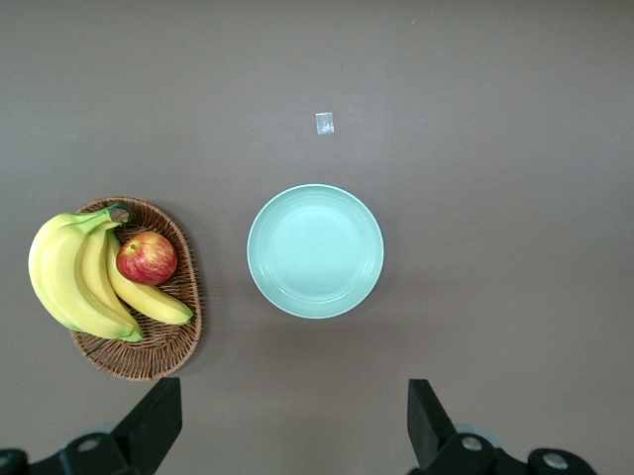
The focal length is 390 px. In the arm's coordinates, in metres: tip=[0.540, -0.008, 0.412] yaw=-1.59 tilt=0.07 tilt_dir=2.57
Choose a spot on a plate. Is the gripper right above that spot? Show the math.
Plate: pixel (315, 239)
Where the gripper would land: (323, 241)
Error right in the picture ≈ -0.012 m
Error up in the picture ≈ 0.003 m
Picture right, in the arm's axes = (cos(yaw), sin(yaw)) = (cos(-1.59), sin(-1.59)) = (-0.019, -1.000)
Picture up, in the arm's axes = (-sin(yaw), cos(yaw)) = (1.000, -0.019)
Move = error right · picture right + error up · picture up = -0.012 · (-0.019, -1.000) + 0.003 · (1.000, -0.019) = (0.003, 0.012) m
Target = tip + move = (0.540, -0.008) + (0.003, 0.012) = (0.543, 0.004) m
Length of the move = √(0.003² + 0.012²) = 0.012 m
Lined up (within 0.02 m)? 0.012 < 0.02, so yes
